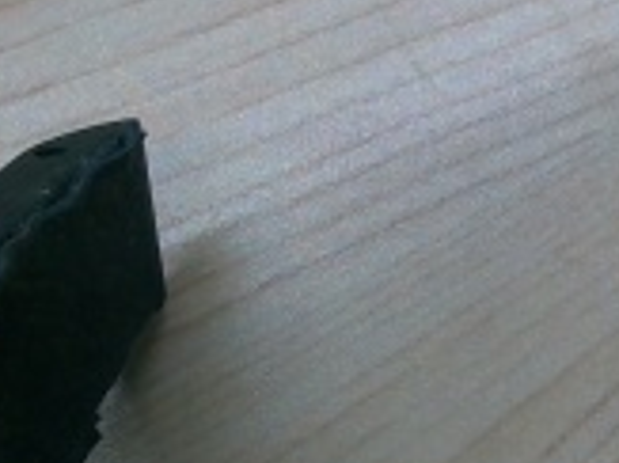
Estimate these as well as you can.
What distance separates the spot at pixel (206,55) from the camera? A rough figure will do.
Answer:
0.11m
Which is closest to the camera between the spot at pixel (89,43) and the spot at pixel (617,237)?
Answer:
the spot at pixel (617,237)
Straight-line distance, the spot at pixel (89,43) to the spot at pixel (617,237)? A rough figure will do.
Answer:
0.08m
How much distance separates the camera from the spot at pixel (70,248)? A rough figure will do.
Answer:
0.08m
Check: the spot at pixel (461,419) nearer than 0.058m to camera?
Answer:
no
